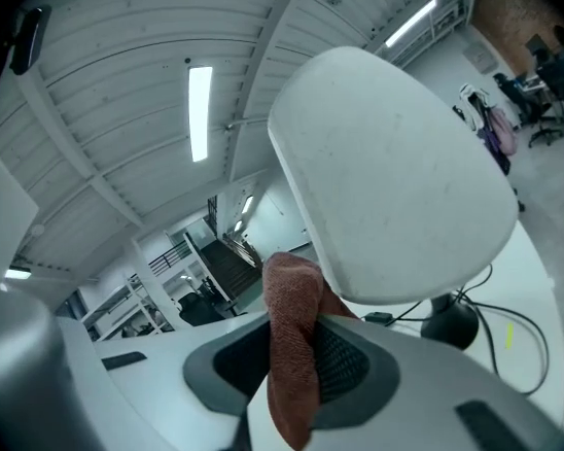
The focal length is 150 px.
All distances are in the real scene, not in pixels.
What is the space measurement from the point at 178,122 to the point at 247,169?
2201 mm

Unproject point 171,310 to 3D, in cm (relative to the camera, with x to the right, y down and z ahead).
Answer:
(-198.4, 145.6, 222.1)

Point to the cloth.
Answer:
(293,337)

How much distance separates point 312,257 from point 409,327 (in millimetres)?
3592

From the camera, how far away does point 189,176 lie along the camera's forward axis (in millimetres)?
2687

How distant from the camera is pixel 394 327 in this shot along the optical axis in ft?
0.77

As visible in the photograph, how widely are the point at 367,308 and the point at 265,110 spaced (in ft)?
9.97

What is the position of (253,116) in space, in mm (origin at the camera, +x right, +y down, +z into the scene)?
(-495, -1838, 2362)

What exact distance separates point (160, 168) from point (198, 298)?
203.3 centimetres

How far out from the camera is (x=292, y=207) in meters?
4.25

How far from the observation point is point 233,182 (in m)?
3.55

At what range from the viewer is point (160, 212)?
2713mm

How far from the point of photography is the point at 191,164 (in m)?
2.45

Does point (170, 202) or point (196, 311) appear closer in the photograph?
point (196, 311)

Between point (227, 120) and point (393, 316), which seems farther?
point (227, 120)

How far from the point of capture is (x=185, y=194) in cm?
301.2

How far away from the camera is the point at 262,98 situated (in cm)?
208.6

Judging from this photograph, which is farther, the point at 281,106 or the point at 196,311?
the point at 196,311
